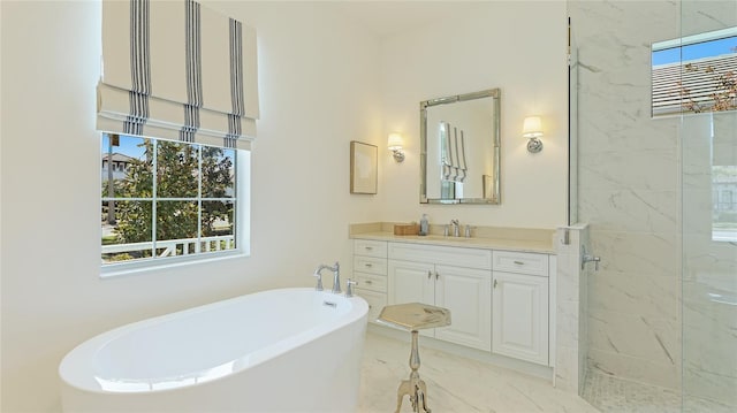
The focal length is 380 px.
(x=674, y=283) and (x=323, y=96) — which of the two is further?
(x=323, y=96)

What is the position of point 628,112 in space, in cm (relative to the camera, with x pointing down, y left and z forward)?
(-65, -179, 262)

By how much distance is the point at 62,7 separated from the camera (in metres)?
1.84

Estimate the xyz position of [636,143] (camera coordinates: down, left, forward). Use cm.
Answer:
(-43, -182, 259)

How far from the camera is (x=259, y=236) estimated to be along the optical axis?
2.77 metres

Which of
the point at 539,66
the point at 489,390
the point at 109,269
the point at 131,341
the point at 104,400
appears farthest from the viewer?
the point at 539,66

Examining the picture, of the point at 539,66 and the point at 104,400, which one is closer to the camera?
the point at 104,400

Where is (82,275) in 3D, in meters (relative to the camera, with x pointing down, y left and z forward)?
(0.35, 1.45, 1.92)

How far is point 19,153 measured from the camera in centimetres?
171

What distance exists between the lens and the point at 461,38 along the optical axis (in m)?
3.51

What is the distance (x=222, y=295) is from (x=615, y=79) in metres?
3.09

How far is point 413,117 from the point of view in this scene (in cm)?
380

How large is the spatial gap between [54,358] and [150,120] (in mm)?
1268

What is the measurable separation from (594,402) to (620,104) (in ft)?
6.48

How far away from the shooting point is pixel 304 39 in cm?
314

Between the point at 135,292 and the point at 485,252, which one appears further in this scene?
the point at 485,252

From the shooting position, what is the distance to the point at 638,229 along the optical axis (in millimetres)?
2584

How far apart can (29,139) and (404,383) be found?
222 centimetres

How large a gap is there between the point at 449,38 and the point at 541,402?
306 centimetres

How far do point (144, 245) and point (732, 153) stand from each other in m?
3.12

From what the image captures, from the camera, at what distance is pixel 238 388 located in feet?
4.48

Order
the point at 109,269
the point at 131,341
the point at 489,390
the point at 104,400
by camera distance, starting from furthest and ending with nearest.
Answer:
the point at 489,390 > the point at 109,269 > the point at 131,341 > the point at 104,400

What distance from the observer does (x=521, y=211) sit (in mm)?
3201
